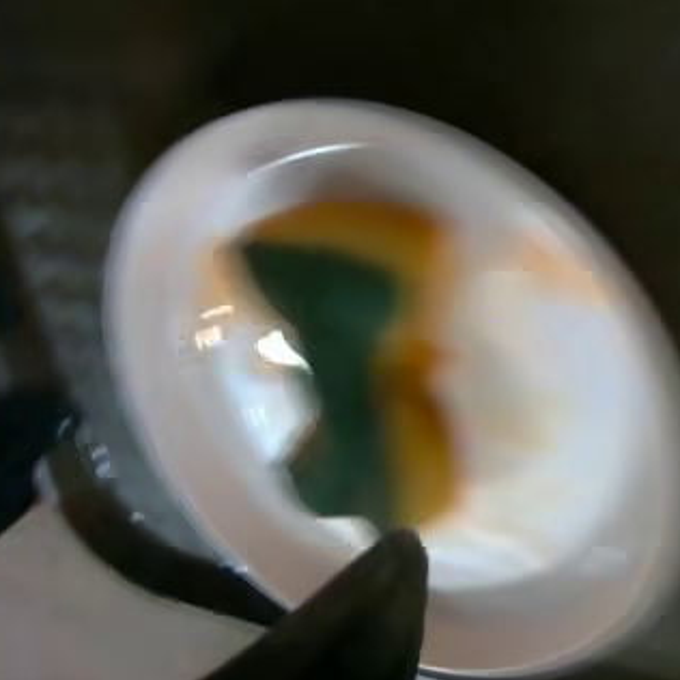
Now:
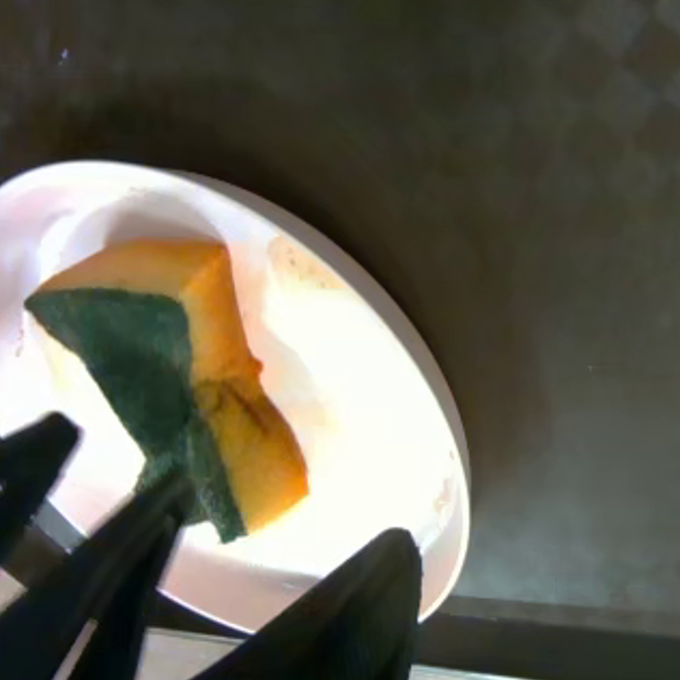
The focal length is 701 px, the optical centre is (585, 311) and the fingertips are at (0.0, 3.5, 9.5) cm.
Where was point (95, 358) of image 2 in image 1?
[301, 323]
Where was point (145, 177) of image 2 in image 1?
[399, 134]
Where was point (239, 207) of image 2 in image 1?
[507, 190]
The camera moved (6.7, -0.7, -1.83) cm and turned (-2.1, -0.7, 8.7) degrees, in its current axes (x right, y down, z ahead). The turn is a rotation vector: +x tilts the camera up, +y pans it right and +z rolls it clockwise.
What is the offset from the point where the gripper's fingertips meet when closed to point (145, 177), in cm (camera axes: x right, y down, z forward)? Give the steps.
In image 1: (399, 134)
Lens distortion: small
With the camera's turn undone = (399, 134) rotated by (2.1, 0.7, -8.7) degrees = (380, 137)
Parallax in x = 380 − 145 = 235 px
Pixels from centre = 380 − 585 = -205 px
Depth = (focal length × move right − pixels from centre × move ahead) / parallax = (701 × 6.7 − (-205) × (-1.83)) / 235 = (4696.7 − 375.15) / 235 = 4321.55 / 235 = 18.4 cm
Right of the camera ≈ -11.7 cm
Down from the camera ≈ -3.6 cm
From the fingertips = (right, down, depth) − fingertips = (-11.7, -3.6, 18.4) − (0.0, 3.5, 9.5) = (-11.7, -7.1, 8.9) cm
Would the fingertips close on that exact spot? no
